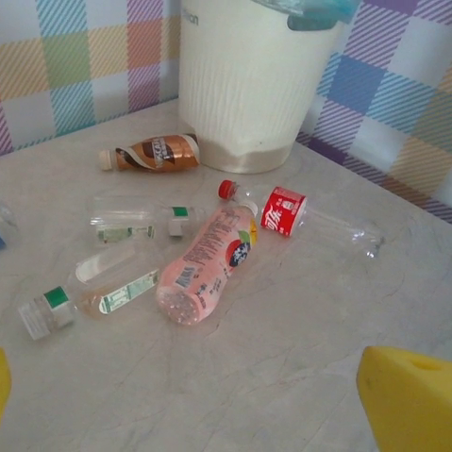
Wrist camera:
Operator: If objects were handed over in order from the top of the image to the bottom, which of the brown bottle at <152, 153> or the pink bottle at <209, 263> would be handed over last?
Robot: The pink bottle.
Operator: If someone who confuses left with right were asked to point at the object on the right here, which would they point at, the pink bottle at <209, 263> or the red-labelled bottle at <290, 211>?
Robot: The pink bottle.
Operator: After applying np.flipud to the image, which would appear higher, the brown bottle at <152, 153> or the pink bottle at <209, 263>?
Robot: The pink bottle.
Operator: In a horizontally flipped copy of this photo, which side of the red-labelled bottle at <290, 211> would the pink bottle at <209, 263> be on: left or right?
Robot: Right.
